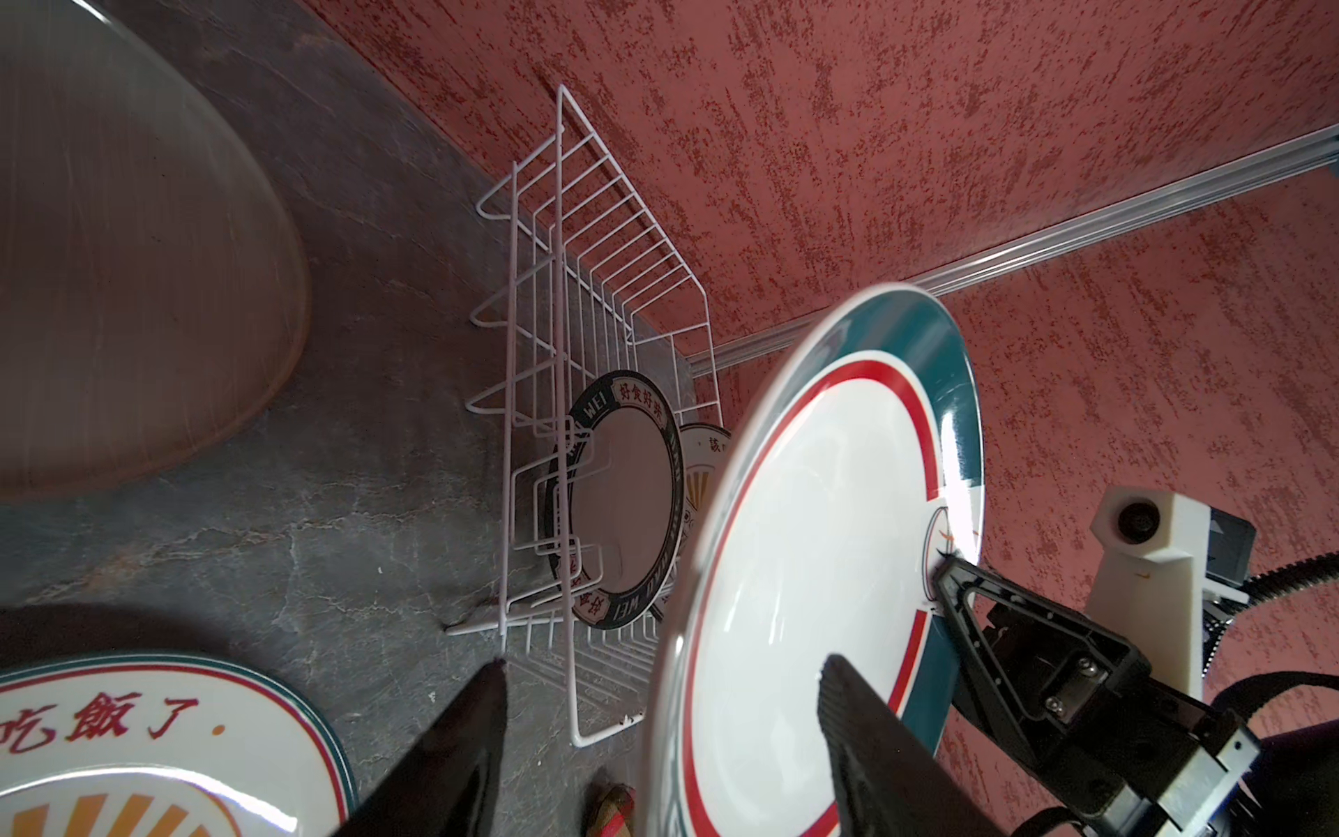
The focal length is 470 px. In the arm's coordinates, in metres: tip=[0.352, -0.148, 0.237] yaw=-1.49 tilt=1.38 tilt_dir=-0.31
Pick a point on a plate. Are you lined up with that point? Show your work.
Plate: at (164, 745)
Going straight down, the gripper lands at: (141, 739)
Offset right in the picture ≈ 0.008 m
Offset up in the picture ≈ -0.001 m
Picture right, in the arm's axes = (cos(yaw), sin(yaw)) = (cos(-1.49), sin(-1.49)) = (0.081, -0.997)
Picture up, in the arm's axes = (-sin(yaw), cos(yaw)) = (0.997, 0.081)
Move = offset right × picture right + offset up × picture up = 0.008 × (0.081, -0.997) + (-0.001) × (0.997, 0.081) = (0.000, -0.008) m
New position = tip + move = (0.352, -0.148) + (0.000, -0.008) = (0.352, -0.156) m
Length of the move = √(0.000² + (-0.008)²) = 0.008 m
Lined up (within 0.02 m)? 0.008 < 0.02, so yes
